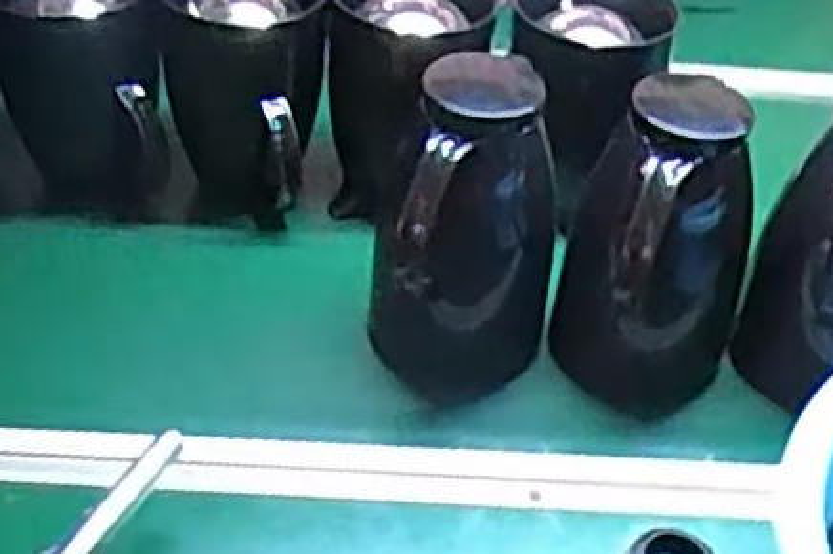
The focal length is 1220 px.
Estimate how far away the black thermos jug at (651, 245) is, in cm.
81.5
